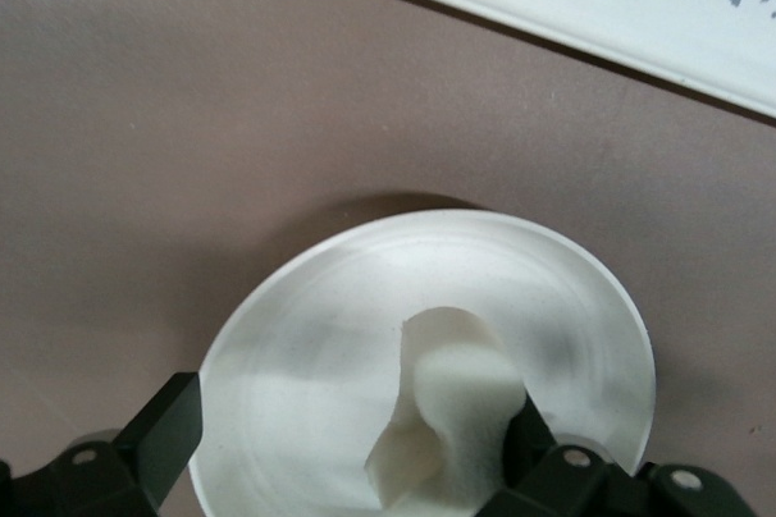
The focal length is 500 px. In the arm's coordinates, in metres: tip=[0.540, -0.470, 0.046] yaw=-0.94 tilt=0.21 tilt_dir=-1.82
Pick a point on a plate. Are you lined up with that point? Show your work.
Plate: pixel (323, 314)
Going straight down, the gripper lands at: (340, 352)
Error right in the picture ≈ -0.006 m
Error up in the picture ≈ 0.018 m
Picture right, in the arm's axes = (cos(yaw), sin(yaw)) = (cos(-0.94), sin(-0.94)) = (0.590, -0.808)
Picture up, in the arm's axes = (-sin(yaw), cos(yaw)) = (0.808, 0.590)
Move = error right × picture right + error up × picture up = -0.006 × (0.590, -0.808) + 0.018 × (0.808, 0.590) = (0.011, 0.015) m
Goal = tip + move = (0.540, -0.470) + (0.011, 0.015) = (0.551, -0.455) m
Length of the move = √(0.011² + 0.015²) = 0.019 m
Lined up (within 0.02 m)? 0.019 < 0.02, so yes
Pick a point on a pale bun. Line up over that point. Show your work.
Pale bun: pixel (456, 397)
Going straight down, the gripper lands at: (340, 352)
Error right in the picture ≈ 0.028 m
Error up in the picture ≈ 0.021 m (as if seen from straight overhead; perspective puts the point's pixel below the landing spot)
Picture right, in the arm's axes = (cos(yaw), sin(yaw)) = (cos(-0.94), sin(-0.94)) = (0.590, -0.808)
Picture up, in the arm's axes = (-sin(yaw), cos(yaw)) = (0.808, 0.590)
Move = error right × picture right + error up × picture up = 0.028 × (0.590, -0.808) + 0.021 × (0.808, 0.590) = (0.033, -0.010) m
Goal = tip + move = (0.540, -0.470) + (0.033, -0.010) = (0.573, -0.480) m
Length of the move = √(0.033² + (-0.010)²) = 0.034 m
Lined up before moving (within 0.02 m)? 0.034 ≥ 0.02, so no
